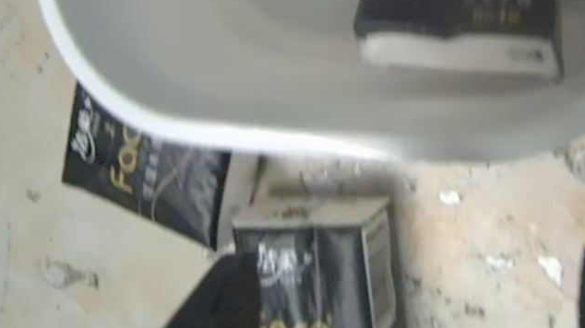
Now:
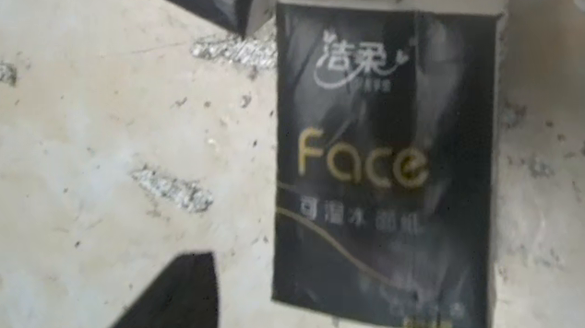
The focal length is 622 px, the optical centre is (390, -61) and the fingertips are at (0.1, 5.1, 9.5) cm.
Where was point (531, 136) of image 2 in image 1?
[427, 302]
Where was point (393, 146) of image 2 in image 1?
[308, 322]
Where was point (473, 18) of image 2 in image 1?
[347, 228]
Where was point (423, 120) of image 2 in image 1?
[324, 302]
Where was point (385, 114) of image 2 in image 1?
[301, 299]
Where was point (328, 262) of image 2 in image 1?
out of view
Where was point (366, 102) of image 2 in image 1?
[289, 291]
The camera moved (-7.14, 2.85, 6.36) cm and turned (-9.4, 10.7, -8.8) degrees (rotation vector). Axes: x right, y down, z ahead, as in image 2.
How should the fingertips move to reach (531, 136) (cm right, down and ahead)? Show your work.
Match in image 1: (427, 302)
Lens distortion: small
Corrected for the turn = (427, 302) rotated by (9.4, -10.7, 8.8) degrees = (267, 173)
Parallax in x = 267 − 531 = -264 px
Pixels from centre = 267 − 390 = -123 px
Depth = (focal length × move right − pixels from centre × move ahead) ÷ parallax = (622 × (-7.14) − (-123) × 6.36) ÷ (-264) = (-4441.08 − (-782.28)) ÷ (-264) = -3658.8 ÷ (-264) = 13.9 cm
Right of the camera ≈ 3.1 cm
Down from the camera ≈ 4.1 cm
From the fingertips = (right, down, depth) − fingertips = (3.1, 4.1, 13.9) − (0.1, 5.1, 9.5) = (3.0, -1.0, 4.4) cm
If I closed now, would that point be between the fingertips? no
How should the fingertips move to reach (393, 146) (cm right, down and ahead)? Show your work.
Match in image 1: (308, 322)
Lens distortion: small
Corrected for the turn = (308, 322) rotated by (9.4, -10.7, 8.8) degrees = (148, 183)
Parallax in x = 148 − 393 = -245 px
Pixels from centre = 148 − 390 = -242 px
Depth = (focal length × move right − pixels from centre × move ahead) ÷ parallax = (622 × (-7.14) − (-242) × 6.36) ÷ (-245) = (-4441.08 − (-1539.12)) ÷ (-245) = -2901.96 ÷ (-245) = 11.8 cm
Right of the camera ≈ 0.1 cm
Down from the camera ≈ 3.7 cm
From the fingertips = (right, down, depth) − fingertips = (0.1, 3.7, 11.8) − (0.1, 5.1, 9.5) = (0.0, -1.4, 2.3) cm
If I closed now, would that point be between the fingertips? no
